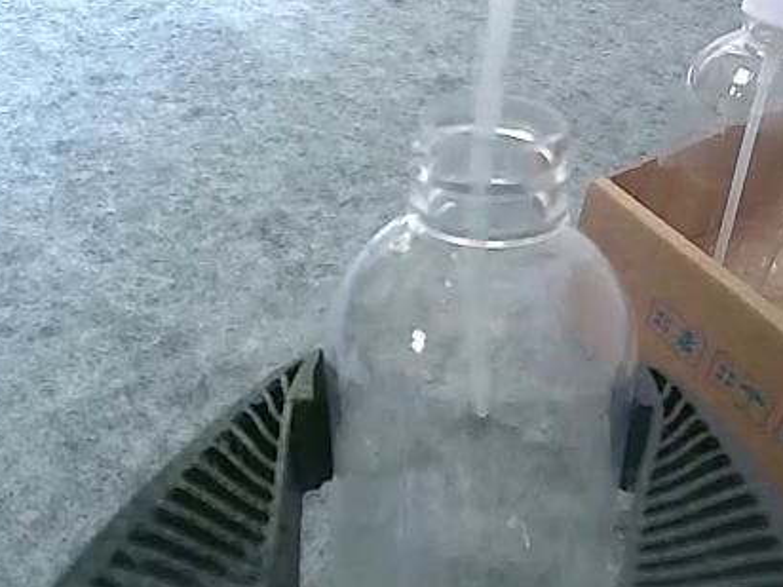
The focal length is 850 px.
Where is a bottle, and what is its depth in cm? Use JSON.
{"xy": [481, 340], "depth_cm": 11.1}
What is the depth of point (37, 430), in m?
0.235
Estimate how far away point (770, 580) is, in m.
0.084
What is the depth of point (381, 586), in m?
0.133
